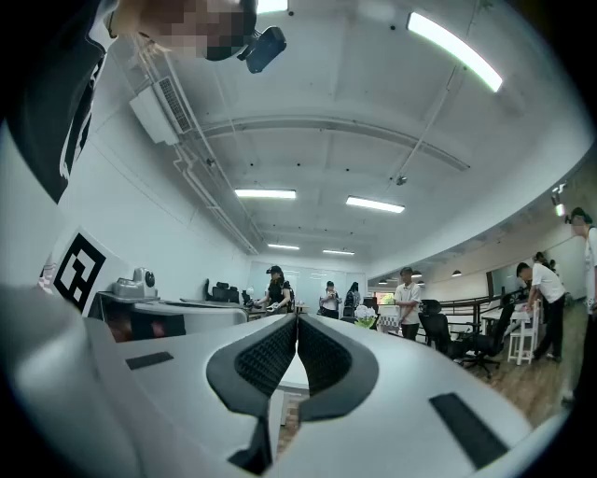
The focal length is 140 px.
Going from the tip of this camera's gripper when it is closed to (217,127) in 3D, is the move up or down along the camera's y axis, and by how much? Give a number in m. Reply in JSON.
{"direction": "up", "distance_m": 1.903}

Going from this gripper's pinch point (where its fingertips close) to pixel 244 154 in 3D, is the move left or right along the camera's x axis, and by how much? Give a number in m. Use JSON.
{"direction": "left", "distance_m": 1.160}

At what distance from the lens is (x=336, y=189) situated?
11.183 ft

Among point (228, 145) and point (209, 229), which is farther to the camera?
point (209, 229)

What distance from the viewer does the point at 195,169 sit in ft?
7.74

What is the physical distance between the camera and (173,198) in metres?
2.29

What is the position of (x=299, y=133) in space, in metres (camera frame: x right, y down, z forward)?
(0.016, -1.935, 2.143)

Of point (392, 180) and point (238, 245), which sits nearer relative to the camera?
point (392, 180)

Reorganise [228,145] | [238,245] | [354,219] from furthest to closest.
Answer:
[238,245], [354,219], [228,145]

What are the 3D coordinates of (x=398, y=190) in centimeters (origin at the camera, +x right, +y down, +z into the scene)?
(249.1, -128.4, 296.2)

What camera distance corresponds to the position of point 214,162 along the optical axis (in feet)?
6.45

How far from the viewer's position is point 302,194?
12.404 ft

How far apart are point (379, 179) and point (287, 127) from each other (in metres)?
2.29

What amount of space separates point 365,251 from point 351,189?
389.3 cm

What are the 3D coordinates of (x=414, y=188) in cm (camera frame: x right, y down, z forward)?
(281.3, -131.9, 272.2)

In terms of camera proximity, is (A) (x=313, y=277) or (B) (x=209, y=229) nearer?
(B) (x=209, y=229)

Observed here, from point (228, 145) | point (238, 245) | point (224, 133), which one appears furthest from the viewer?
point (238, 245)

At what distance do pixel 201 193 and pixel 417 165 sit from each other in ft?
15.11

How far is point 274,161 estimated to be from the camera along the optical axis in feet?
9.23

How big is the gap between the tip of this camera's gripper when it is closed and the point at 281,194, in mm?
2652

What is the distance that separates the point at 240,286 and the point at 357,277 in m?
5.18

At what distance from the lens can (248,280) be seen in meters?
6.03

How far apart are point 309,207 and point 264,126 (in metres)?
2.73

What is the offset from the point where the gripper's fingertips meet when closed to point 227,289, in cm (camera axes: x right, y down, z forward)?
(-201.9, 129.0, 349.1)

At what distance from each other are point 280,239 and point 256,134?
4642 millimetres

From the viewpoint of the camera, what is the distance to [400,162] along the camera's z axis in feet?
7.48

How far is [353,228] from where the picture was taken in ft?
16.92
